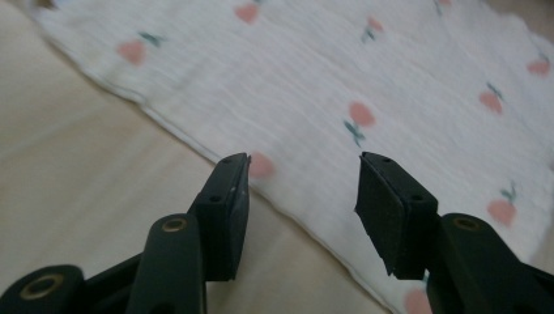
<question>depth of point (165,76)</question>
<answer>around 6.1 inches</answer>
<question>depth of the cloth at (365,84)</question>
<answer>around 7.1 inches</answer>
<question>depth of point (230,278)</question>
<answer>around 3.0 inches</answer>
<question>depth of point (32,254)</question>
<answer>around 4.3 inches</answer>
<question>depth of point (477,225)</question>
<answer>around 2.6 inches</answer>
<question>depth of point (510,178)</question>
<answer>around 6.8 inches</answer>
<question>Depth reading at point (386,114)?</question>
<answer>around 6.9 inches</answer>
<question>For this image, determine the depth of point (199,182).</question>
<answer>around 5.2 inches</answer>
